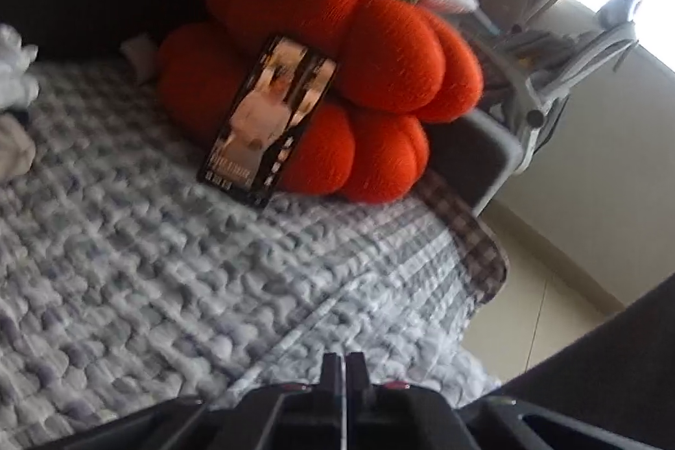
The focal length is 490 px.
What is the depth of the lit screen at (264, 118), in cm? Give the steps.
True size ≈ 6.8 cm
Edge pixels: (233, 103), (300, 137)
Size in pixels = √((300 - 233)² + (137 - 103)²) = 75 px
Distance = focal length × true size / size in pixels = 490 × 6.8 / 75 = 44.4 cm
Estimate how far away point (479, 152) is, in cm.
65.5
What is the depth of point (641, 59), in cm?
162.7
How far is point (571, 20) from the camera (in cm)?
170.0
